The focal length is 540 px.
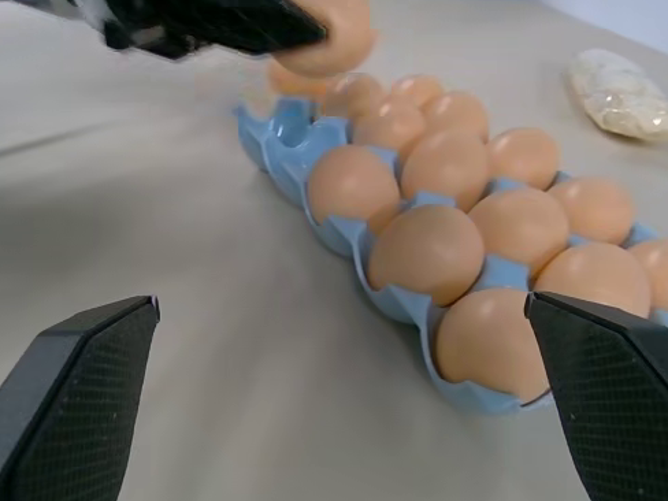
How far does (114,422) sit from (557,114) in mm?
490

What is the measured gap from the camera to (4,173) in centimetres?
28.2

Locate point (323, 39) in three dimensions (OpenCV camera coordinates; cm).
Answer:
(-0.4, -9.1, 23.5)

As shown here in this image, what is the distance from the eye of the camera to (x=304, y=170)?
26.3 cm

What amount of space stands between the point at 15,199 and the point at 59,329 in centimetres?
23.0

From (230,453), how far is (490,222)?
139 millimetres

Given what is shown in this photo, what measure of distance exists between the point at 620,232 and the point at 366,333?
0.417 ft

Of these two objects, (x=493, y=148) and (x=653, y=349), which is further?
(x=493, y=148)

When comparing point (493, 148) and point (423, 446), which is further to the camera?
point (493, 148)

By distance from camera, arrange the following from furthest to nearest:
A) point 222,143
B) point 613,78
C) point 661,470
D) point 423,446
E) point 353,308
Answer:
point 613,78
point 222,143
point 353,308
point 423,446
point 661,470

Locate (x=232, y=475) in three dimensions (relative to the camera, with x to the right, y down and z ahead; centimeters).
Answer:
(-3.3, 7.3, 17.2)

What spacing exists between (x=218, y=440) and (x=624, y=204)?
0.680 ft

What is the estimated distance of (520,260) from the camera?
0.22 m

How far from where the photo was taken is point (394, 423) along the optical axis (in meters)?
0.20

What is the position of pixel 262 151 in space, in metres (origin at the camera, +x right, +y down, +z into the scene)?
(-0.040, -0.055, 0.301)

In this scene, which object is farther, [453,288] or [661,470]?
[453,288]

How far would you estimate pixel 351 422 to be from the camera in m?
0.20

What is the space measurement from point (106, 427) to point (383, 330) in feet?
0.56

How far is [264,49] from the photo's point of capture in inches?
9.40

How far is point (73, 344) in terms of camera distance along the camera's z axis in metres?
0.07

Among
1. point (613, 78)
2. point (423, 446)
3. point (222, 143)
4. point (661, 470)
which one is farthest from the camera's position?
point (613, 78)

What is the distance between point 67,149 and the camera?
31.2cm

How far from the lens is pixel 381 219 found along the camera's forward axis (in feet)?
0.78
